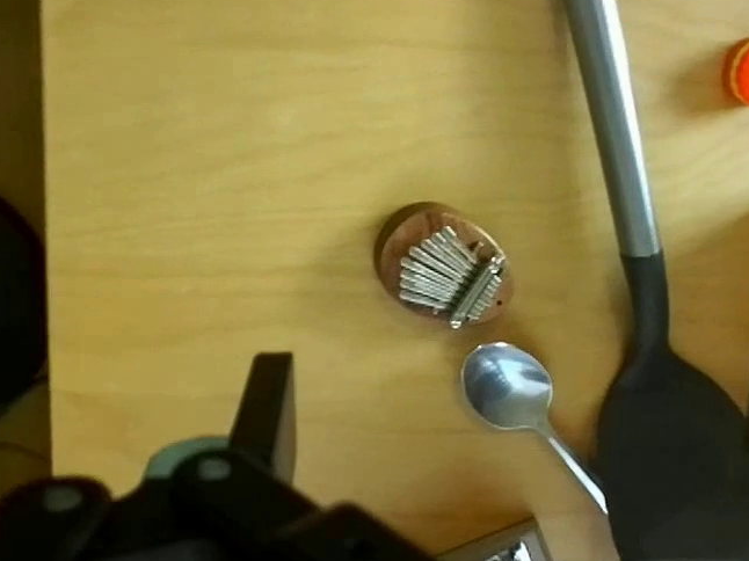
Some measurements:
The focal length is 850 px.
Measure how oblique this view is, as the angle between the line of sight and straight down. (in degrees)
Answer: 19
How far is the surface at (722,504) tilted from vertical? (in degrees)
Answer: 87
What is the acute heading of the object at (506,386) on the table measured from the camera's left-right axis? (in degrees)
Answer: 49
